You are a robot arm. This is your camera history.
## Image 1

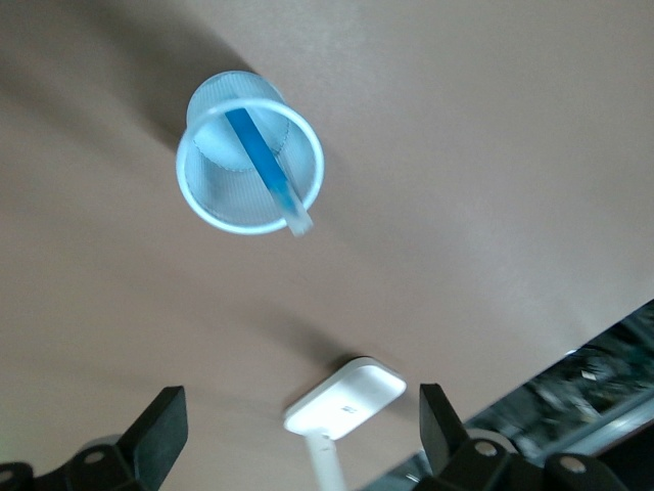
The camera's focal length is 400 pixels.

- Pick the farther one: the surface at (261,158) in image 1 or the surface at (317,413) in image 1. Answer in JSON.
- {"estimate": "surface at (317,413) in image 1"}
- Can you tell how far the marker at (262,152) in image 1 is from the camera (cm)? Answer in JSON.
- {"estimate_cm": 27}
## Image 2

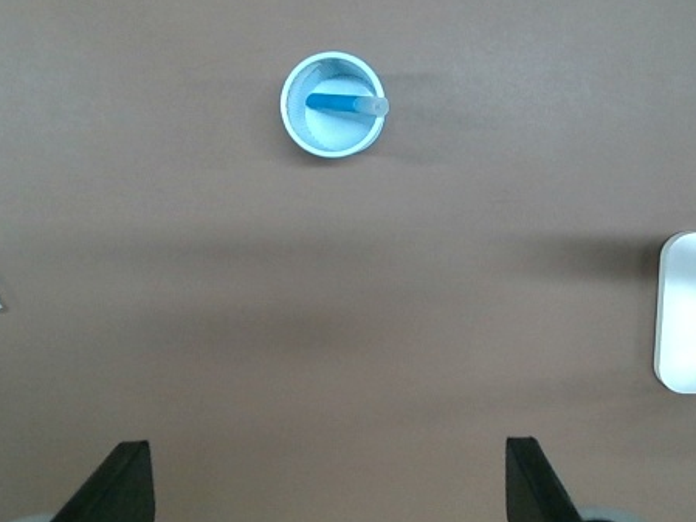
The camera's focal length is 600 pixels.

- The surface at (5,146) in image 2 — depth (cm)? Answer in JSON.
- {"estimate_cm": 64}
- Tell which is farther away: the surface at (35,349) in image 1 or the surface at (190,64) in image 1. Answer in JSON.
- {"estimate": "surface at (35,349) in image 1"}
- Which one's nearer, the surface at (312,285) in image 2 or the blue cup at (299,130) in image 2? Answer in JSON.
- {"estimate": "blue cup at (299,130) in image 2"}
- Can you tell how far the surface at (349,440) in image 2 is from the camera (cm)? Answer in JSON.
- {"estimate_cm": 67}
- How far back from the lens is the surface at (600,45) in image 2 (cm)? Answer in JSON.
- {"estimate_cm": 57}
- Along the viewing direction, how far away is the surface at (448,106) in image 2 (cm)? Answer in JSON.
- {"estimate_cm": 59}
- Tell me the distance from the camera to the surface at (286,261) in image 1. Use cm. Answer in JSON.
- {"estimate_cm": 41}
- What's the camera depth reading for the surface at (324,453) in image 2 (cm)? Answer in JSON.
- {"estimate_cm": 68}
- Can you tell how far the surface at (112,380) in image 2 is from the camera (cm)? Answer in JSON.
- {"estimate_cm": 68}
